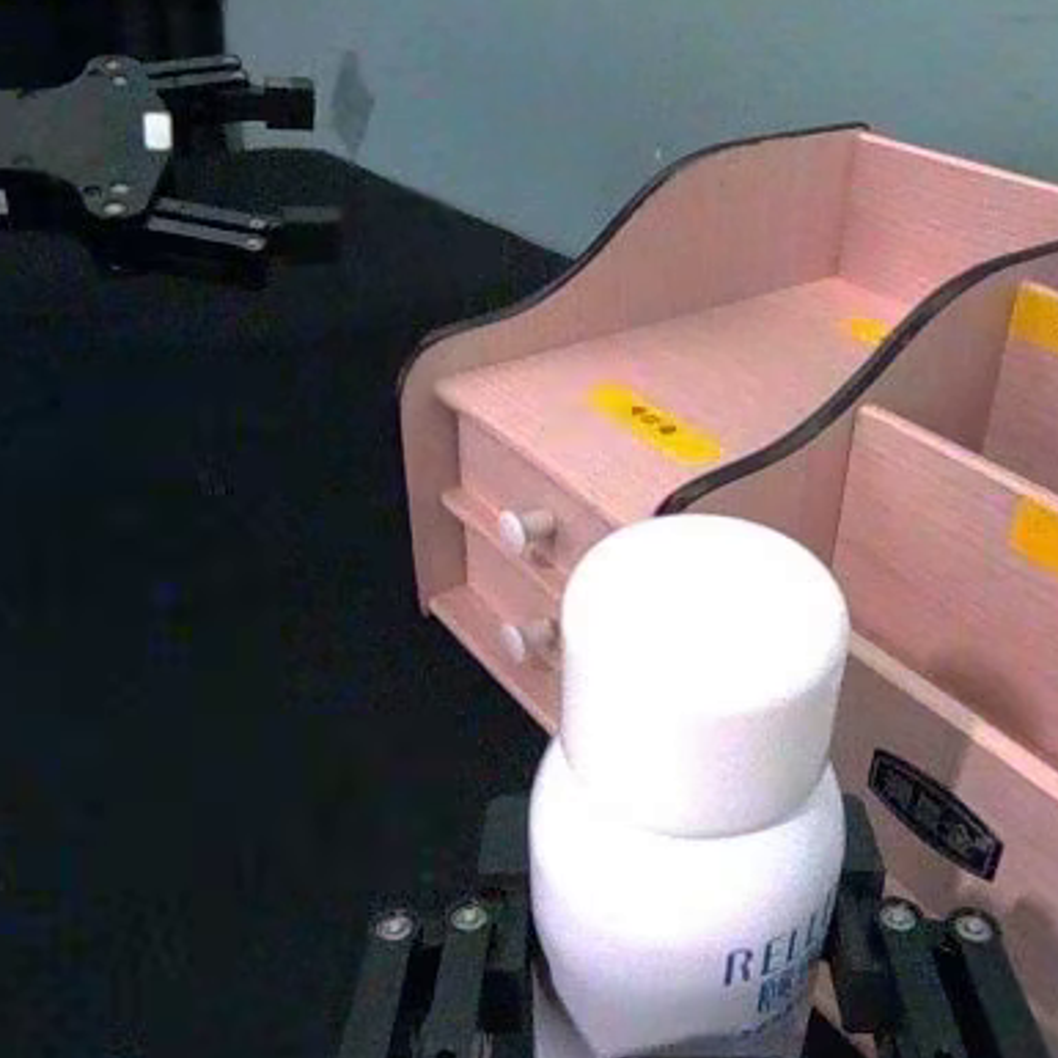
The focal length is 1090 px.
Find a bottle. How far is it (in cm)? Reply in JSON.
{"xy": [682, 809], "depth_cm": 12.0}
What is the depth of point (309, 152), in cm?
85.2
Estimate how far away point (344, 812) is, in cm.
28.6
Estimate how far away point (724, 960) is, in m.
0.13
